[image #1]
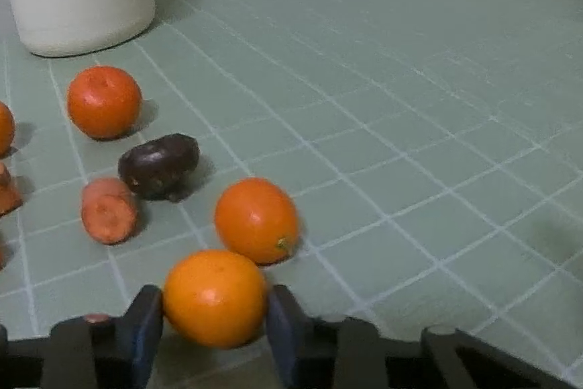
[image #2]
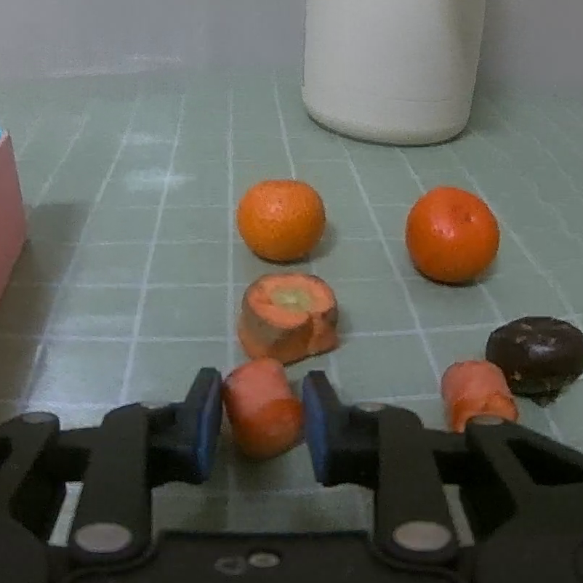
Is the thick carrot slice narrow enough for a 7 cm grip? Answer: Yes
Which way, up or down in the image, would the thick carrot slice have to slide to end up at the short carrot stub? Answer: down
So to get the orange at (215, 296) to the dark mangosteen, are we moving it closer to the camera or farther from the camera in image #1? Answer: farther
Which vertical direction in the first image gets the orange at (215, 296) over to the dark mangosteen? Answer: up
